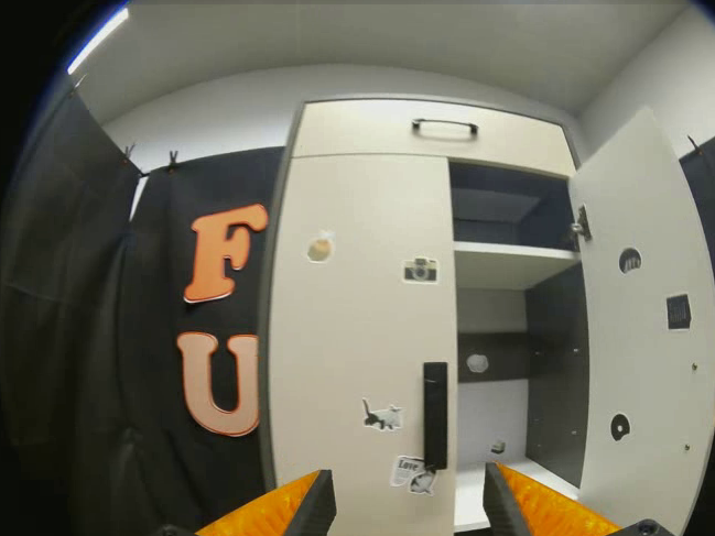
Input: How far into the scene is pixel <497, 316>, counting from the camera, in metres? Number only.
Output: 0.687
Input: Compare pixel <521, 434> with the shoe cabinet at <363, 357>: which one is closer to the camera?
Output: shoe cabinet at <363, 357>
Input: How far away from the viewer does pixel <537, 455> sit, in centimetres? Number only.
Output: 58.0
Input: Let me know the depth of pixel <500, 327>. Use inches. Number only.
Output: 26.8
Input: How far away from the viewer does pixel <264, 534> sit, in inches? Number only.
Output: 3.0
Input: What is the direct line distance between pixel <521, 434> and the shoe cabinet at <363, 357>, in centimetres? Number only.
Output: 44.5
